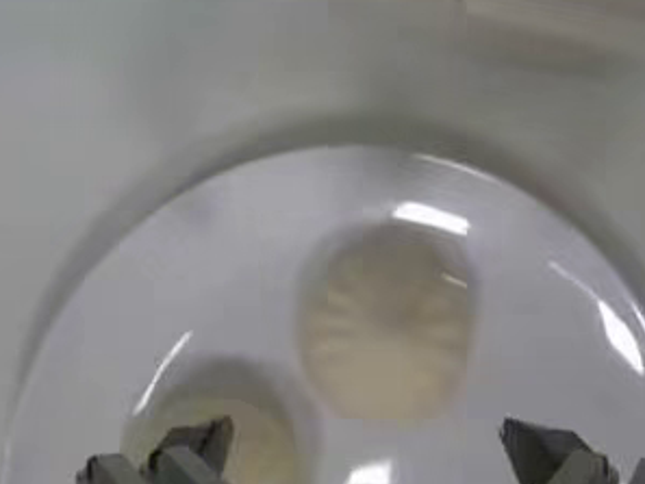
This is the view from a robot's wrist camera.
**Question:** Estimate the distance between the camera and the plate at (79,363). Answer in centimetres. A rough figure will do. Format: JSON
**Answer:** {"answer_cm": 31}

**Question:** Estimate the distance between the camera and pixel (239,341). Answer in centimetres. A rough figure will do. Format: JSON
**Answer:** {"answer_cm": 33}

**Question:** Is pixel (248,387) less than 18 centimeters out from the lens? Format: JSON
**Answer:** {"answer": false}

